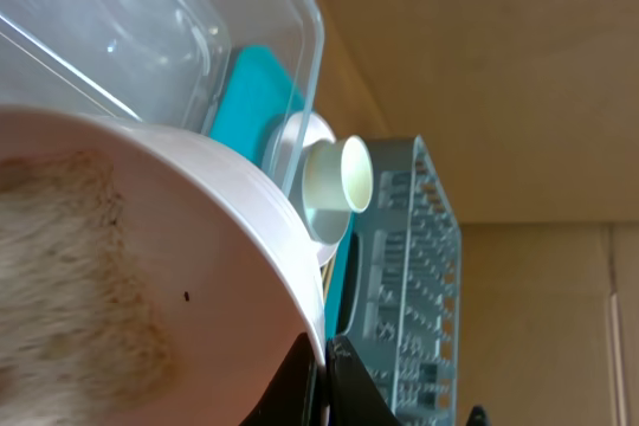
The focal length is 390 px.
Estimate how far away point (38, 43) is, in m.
0.219
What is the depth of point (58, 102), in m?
0.228
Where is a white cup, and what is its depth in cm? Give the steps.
Position in the image: (339, 178)
Opposite edges: (336, 209), (341, 141)
Apparent span = sqrt((341 - 336)^2 + (209 - 141)^2) = 68 px
Real span: about 6.8 cm
Depth = focal length * real span / apparent span = 390 * 6.8 / 68 = 39.0 cm
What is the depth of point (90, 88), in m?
0.244
